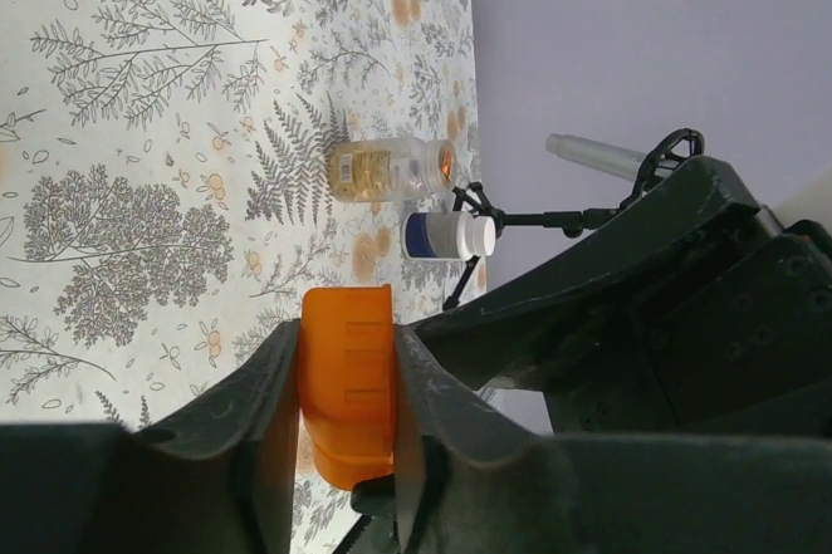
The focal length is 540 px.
**Question:** From end to end, how long is the tan bottle at pixel <388, 168>? No need to be exact.
**Answer:** 4 inches

**Question:** For my depth test, please say which of the orange box and the white-and-dark bottle at pixel <448, 235> is the farther object.
A) the white-and-dark bottle
B) the orange box
**Answer:** A

**Question:** Quick check: the tan bottle at pixel <388, 168> wider than 3 inches?
A) No
B) Yes
**Answer:** A

**Question:** From where this photo was taken, how far away is the tan bottle at pixel <388, 168>?
A) 8 inches
B) 16 inches
**Answer:** B

